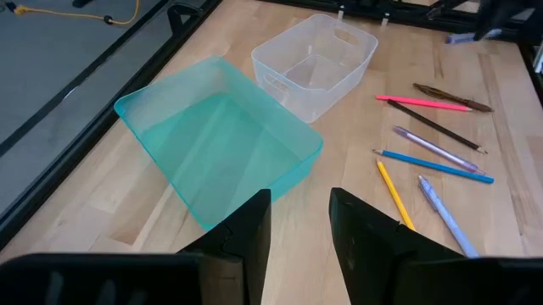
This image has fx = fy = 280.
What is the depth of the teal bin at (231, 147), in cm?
40.9
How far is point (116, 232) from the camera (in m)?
0.348
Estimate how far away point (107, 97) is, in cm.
182.3
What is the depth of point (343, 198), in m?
0.096
